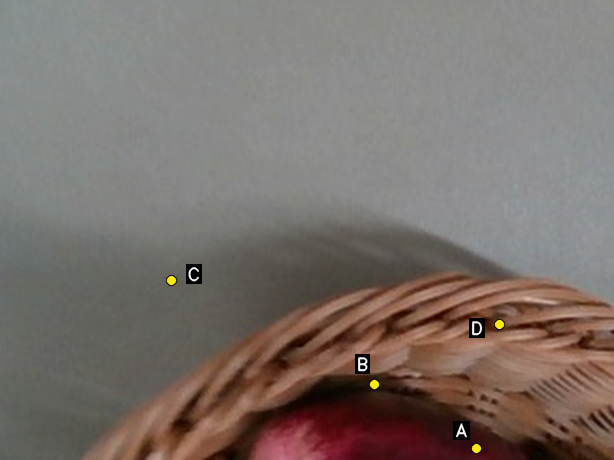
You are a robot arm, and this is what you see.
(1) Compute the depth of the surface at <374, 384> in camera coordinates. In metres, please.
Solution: About 0.253 metres.
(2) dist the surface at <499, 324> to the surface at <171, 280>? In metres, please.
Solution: About 0.105 metres.
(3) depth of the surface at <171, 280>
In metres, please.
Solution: About 0.265 metres.
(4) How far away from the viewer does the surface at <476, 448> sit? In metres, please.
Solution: About 0.218 metres.
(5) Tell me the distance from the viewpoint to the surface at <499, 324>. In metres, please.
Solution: About 0.216 metres.
